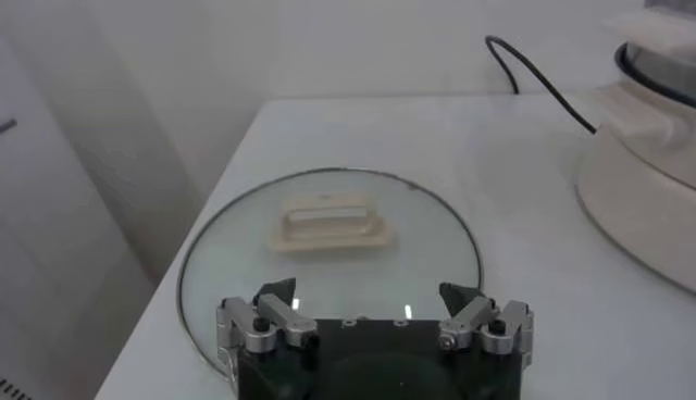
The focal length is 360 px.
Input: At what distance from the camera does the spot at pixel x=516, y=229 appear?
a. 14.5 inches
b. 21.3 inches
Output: a
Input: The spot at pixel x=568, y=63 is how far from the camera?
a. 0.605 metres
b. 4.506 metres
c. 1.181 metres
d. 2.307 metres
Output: a
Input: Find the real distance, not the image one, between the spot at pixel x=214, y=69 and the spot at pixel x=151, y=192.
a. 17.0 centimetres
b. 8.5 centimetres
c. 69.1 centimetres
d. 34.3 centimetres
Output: d
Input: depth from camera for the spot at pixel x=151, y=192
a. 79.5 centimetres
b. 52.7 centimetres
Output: a
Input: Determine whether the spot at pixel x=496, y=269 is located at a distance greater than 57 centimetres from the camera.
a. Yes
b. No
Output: b
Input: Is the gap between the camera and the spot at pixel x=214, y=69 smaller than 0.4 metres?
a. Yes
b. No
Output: b
